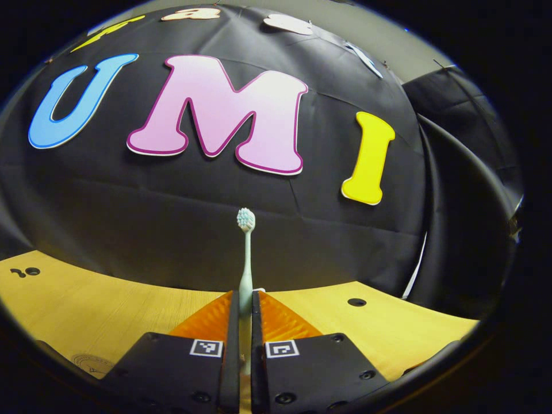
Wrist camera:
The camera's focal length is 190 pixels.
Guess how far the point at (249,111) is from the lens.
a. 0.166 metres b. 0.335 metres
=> b. 0.335 metres
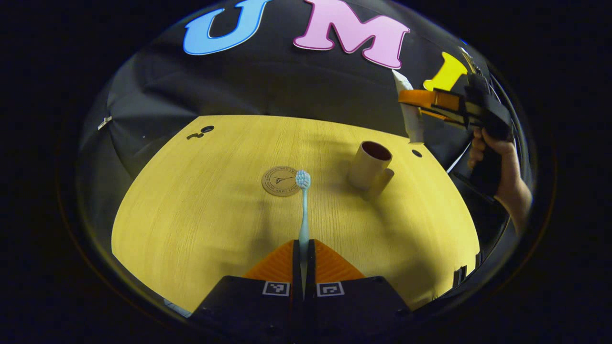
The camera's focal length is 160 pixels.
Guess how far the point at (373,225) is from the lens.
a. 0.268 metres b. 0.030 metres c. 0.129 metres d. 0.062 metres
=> a. 0.268 metres
